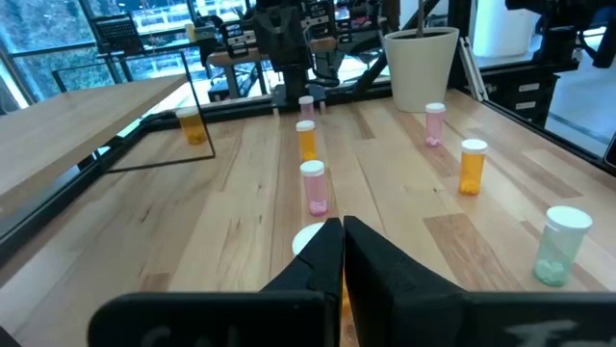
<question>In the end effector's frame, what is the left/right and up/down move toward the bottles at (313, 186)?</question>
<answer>left by 9 mm / down by 74 mm</answer>
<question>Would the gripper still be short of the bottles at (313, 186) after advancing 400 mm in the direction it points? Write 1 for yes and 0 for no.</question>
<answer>0</answer>
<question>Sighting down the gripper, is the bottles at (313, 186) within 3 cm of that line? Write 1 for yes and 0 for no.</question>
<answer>0</answer>
